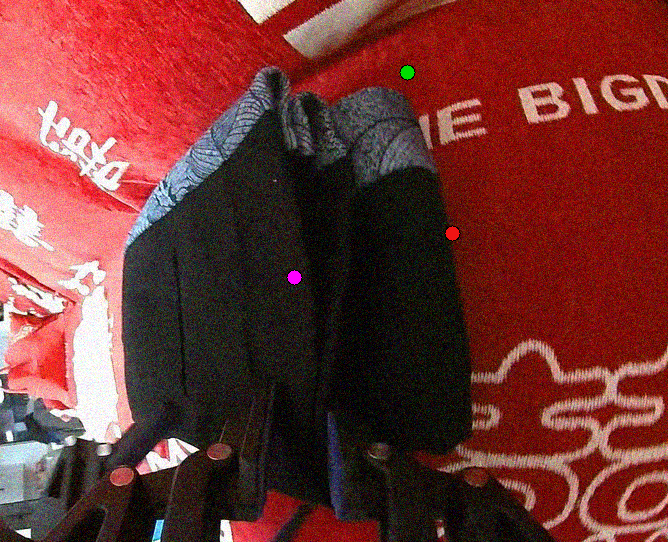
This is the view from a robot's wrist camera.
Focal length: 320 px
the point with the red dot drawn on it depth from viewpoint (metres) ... 0.132
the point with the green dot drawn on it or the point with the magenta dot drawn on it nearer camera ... point with the magenta dot drawn on it
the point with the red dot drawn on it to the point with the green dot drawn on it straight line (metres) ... 0.103
